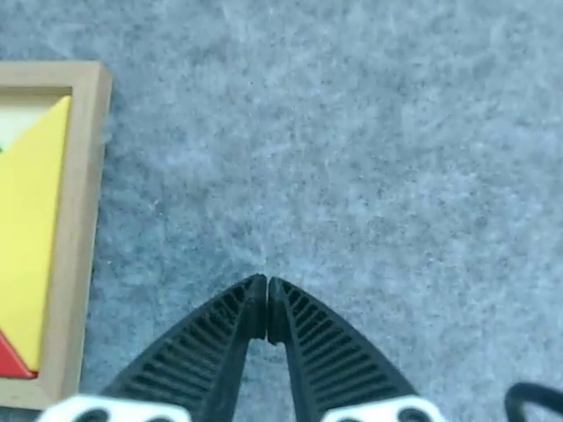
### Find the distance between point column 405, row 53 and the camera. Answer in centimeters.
Looks like 14.5 cm.

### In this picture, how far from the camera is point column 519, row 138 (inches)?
5.4 in.

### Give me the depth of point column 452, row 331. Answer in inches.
5.1 in, roughly.

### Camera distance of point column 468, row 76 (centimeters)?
It's 14.2 cm away.

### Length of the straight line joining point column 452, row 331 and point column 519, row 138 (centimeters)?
I'd say 7.0 cm.

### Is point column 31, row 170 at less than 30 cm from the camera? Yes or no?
yes

